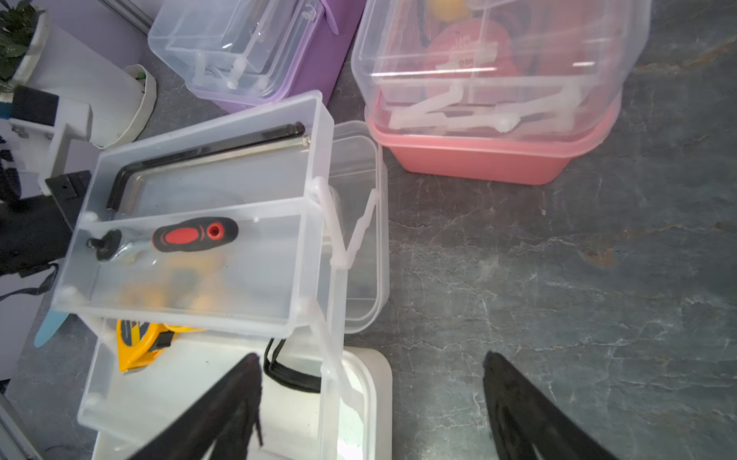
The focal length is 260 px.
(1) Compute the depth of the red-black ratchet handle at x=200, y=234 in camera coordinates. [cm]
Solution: approximately 16.7cm
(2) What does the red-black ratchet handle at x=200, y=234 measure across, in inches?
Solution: approximately 0.8in
